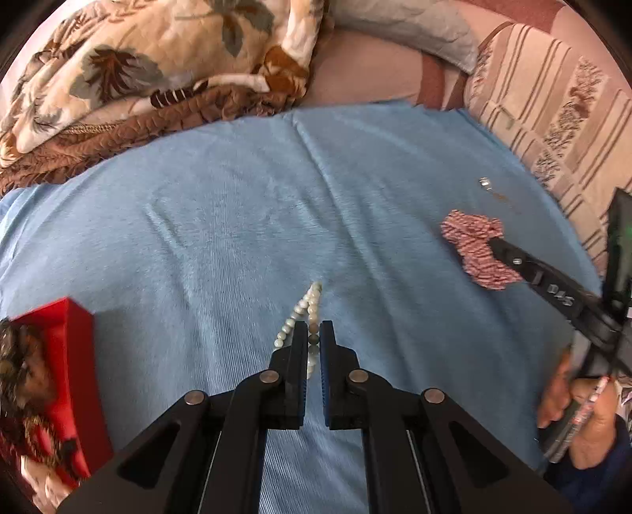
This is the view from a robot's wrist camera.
pixel column 114, row 257 behind pixel column 220, row 400 (depth): 101 millimetres
distance from pixel column 220, row 400 to pixel column 119, row 240: 204 millimetres
more remote of pixel column 283, row 277 and pixel column 427, row 91: pixel column 427, row 91
